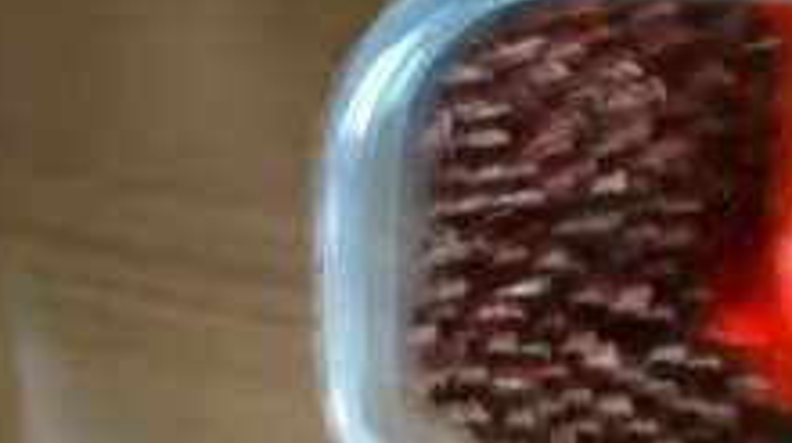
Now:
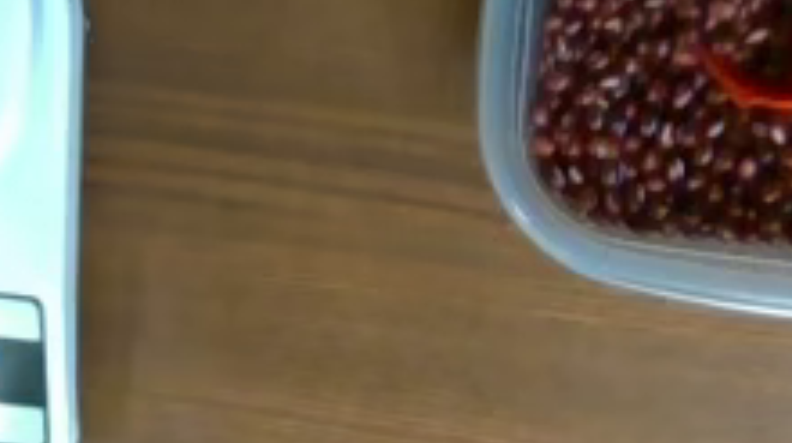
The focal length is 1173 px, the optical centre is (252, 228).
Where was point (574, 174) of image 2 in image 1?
[475, 409]
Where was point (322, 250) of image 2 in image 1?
[216, 373]
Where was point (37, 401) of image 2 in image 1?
out of view
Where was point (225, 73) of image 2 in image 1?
[75, 158]
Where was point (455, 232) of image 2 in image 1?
hidden
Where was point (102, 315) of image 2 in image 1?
out of view
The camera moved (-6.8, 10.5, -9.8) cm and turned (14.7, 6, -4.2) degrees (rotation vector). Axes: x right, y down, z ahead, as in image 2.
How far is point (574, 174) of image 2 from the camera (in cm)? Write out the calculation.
Match in image 1: (475, 409)
Lens distortion: small
Corrected for the turn = (475, 409) rotated by (-14.7, -6, 4.2) degrees = (335, 745)
Disparity in y = 745 - 174 = 571 px
Pixels from centre = 745 - 228 = 517 px
Depth = (focal length × move down - pixels from centre × move ahead) / disparity = (1173 × 10.5 - 517 × (-9.8)) / 571 = (12316.5 - (-5066.6)) / 571 = 17383.1 / 571 = 30.4 cm
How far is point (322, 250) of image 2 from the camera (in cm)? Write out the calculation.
Match in image 1: (216, 373)
Lens distortion: small
Corrected for the turn = (216, 373) rotated by (-14.7, -6, 4.2) degrees = (62, 691)
Disparity in y = 691 - 250 = 441 px
Pixels from centre = 691 - 228 = 463 px
Depth = (focal length × move down - pixels from centre × move ahead) / disparity = (1173 × 10.5 - 463 × (-9.8)) / 441 = (12316.5 - (-4537.4)) / 441 = 16853.9 / 441 = 38.2 cm
